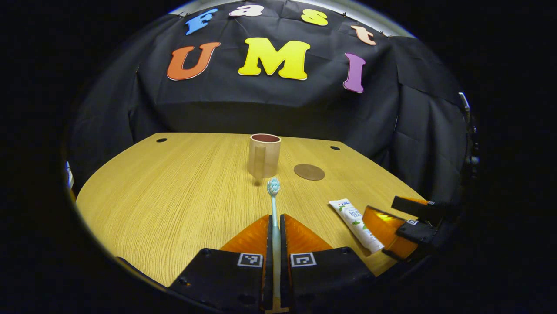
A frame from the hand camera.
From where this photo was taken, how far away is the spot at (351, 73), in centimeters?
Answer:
51.8 cm
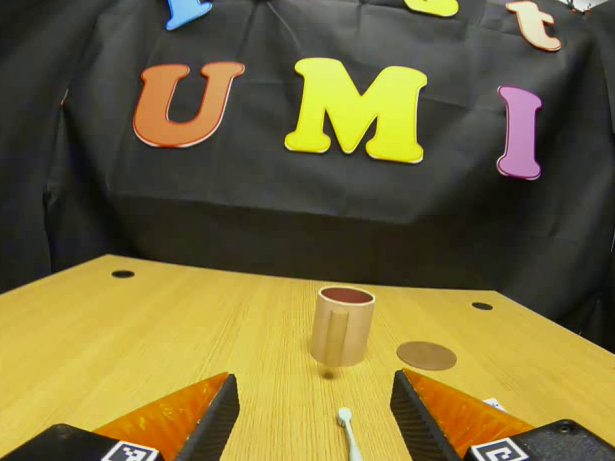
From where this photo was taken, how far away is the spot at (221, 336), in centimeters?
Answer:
41.2 cm
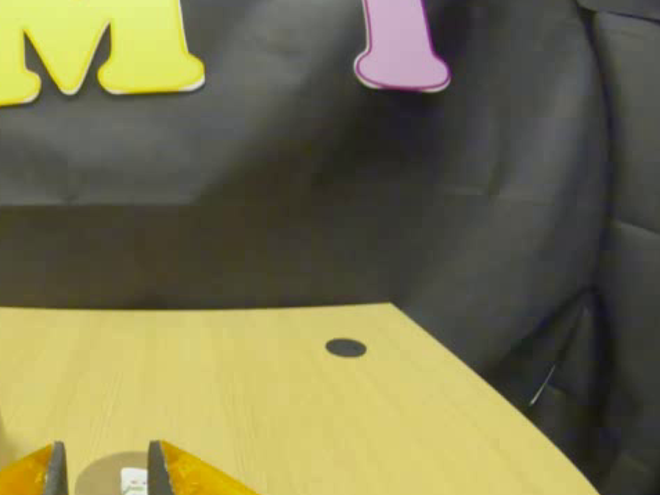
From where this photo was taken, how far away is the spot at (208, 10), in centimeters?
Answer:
53.1 cm
